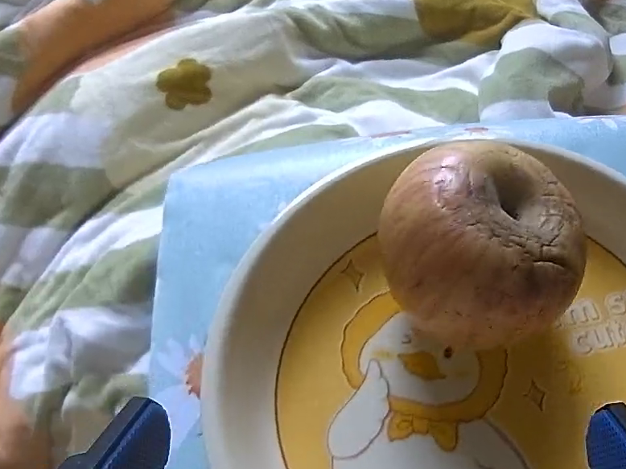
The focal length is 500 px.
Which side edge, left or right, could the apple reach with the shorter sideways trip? Right
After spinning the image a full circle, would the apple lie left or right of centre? Right
